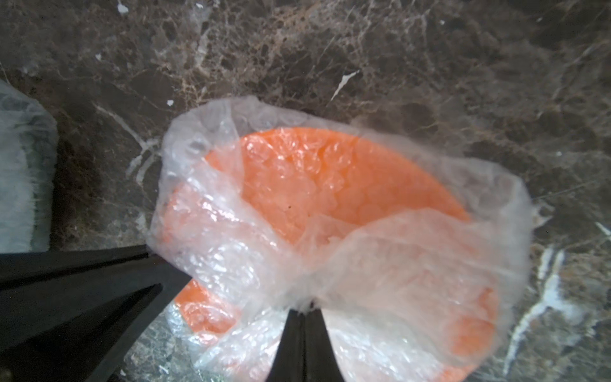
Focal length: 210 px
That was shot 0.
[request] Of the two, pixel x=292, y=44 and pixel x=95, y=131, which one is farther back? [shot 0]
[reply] pixel x=95, y=131
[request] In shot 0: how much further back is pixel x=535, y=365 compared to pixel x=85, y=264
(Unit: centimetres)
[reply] 2.3 cm
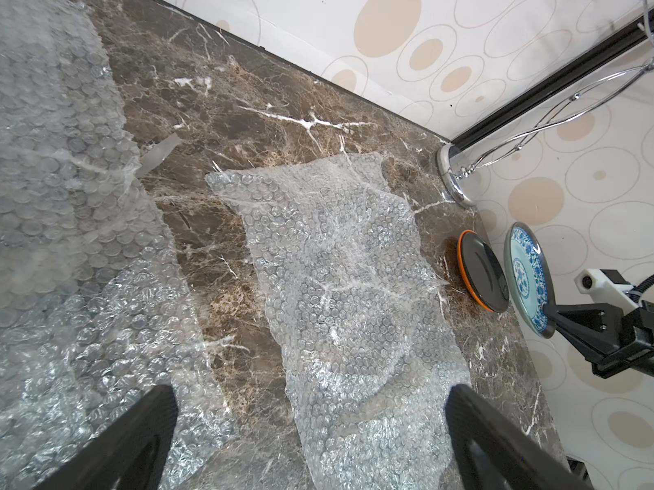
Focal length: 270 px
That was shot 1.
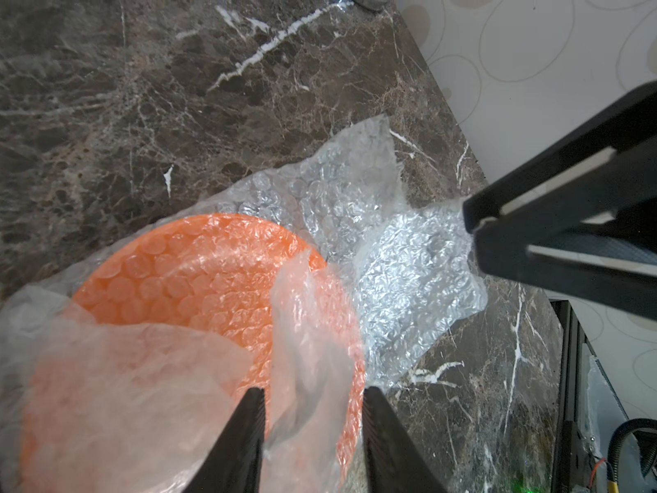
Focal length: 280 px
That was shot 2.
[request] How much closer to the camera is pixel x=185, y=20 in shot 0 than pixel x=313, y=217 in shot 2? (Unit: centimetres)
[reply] 8.2 cm
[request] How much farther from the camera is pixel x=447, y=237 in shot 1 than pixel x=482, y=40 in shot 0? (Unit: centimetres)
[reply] 45.0 cm
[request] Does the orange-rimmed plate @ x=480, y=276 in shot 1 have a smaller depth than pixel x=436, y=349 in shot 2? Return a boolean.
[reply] false
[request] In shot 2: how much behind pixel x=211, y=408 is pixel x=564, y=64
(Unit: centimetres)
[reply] 27.4 cm
